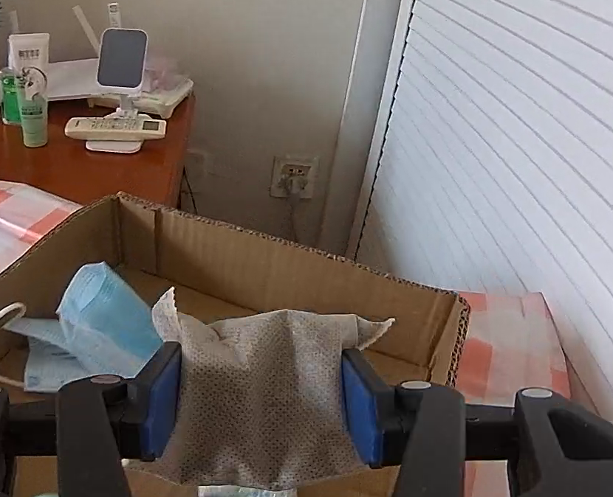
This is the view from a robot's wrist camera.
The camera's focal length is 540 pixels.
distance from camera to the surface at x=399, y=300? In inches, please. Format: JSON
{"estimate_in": 13.5}
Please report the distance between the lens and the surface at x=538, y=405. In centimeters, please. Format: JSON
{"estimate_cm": 8.7}
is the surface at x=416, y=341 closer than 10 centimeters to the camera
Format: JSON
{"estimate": false}
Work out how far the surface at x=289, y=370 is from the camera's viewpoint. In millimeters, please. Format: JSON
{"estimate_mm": 138}
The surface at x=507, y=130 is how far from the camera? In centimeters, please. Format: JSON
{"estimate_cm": 54.4}
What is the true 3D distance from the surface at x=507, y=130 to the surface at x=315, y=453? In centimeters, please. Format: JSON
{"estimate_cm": 49.7}
